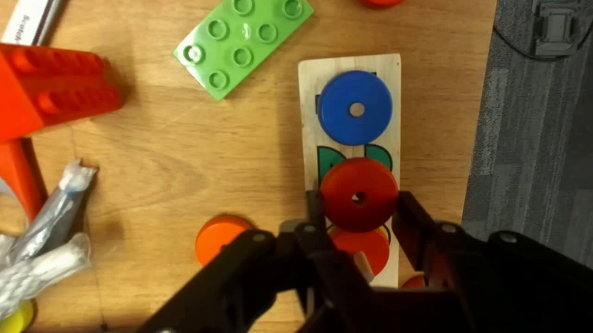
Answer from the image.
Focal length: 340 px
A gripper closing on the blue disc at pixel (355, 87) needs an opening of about 4 centimetres.
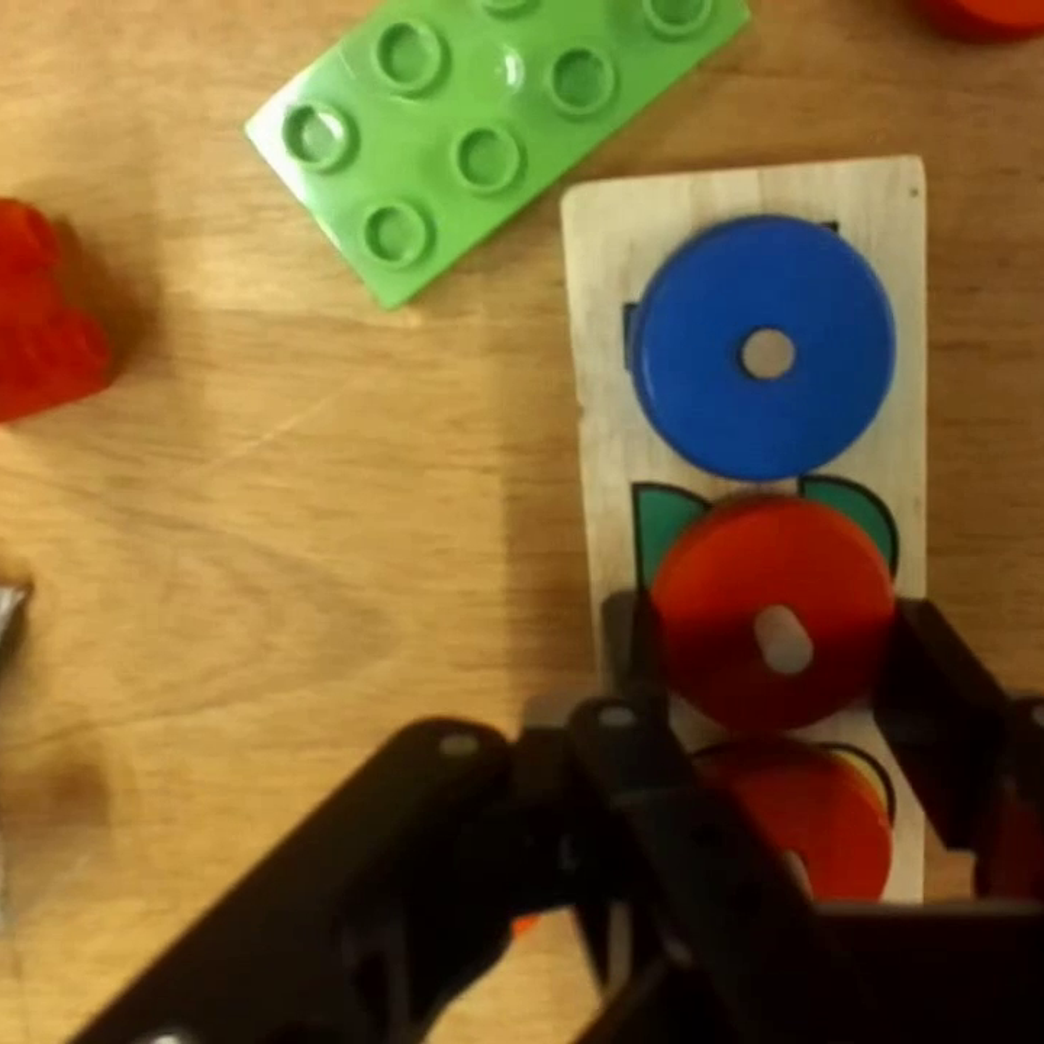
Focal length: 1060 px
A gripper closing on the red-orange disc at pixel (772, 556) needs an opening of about 3 centimetres.
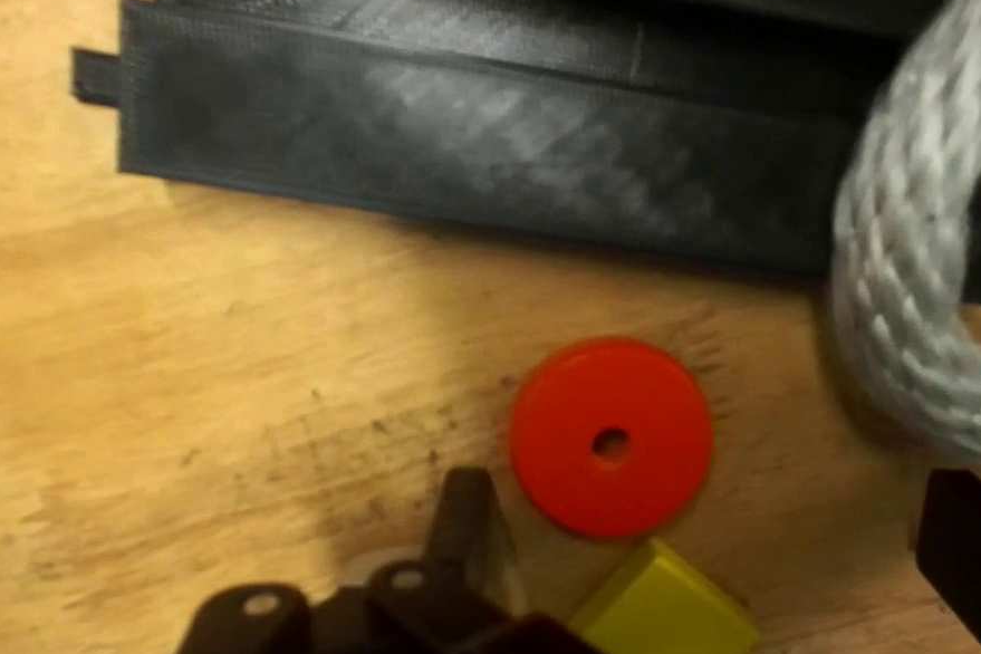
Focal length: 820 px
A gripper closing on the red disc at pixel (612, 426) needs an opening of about 4 centimetres.
